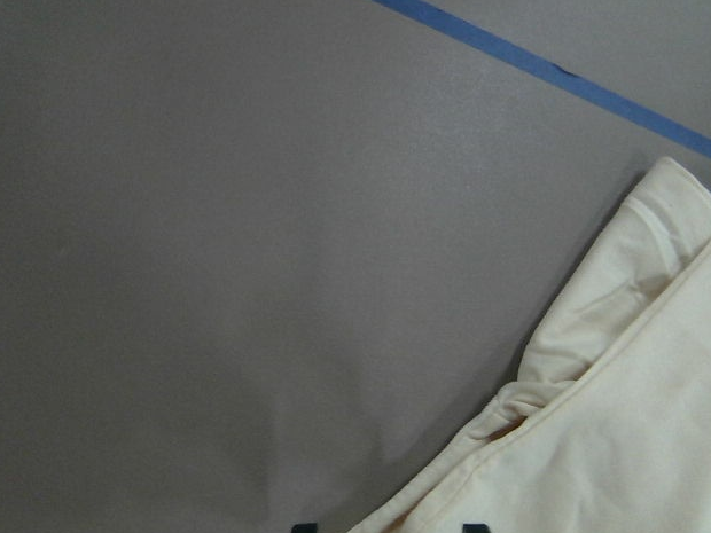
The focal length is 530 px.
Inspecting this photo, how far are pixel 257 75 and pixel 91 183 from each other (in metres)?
0.07

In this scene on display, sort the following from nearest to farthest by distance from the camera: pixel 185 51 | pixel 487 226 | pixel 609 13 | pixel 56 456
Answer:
pixel 56 456, pixel 185 51, pixel 487 226, pixel 609 13

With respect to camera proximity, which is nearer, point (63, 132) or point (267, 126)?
point (63, 132)

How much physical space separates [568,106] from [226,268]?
15.9 cm

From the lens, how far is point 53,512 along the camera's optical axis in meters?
0.15

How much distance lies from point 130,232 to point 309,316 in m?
0.06

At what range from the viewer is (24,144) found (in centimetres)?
16.6

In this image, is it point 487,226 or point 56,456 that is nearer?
point 56,456

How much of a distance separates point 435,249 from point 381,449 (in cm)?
7.5

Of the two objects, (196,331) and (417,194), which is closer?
(196,331)

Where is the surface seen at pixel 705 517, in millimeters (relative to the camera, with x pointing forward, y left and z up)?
(206, -136, -98)

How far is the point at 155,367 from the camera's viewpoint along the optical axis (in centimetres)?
16.8

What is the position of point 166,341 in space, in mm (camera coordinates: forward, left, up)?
(170, 60, -24)

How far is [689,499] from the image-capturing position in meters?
0.21

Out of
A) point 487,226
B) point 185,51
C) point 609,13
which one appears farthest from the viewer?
point 609,13

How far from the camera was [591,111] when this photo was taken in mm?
232

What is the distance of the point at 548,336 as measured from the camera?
209 millimetres

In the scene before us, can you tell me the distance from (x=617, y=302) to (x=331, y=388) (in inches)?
4.85

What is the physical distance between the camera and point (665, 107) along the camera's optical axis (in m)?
0.24

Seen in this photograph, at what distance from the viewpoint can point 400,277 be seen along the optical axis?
0.20 meters

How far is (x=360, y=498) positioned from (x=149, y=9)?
0.18 metres

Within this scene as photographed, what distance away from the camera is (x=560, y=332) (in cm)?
21.0

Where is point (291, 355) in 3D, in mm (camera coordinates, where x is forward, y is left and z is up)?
(179, 21, -30)
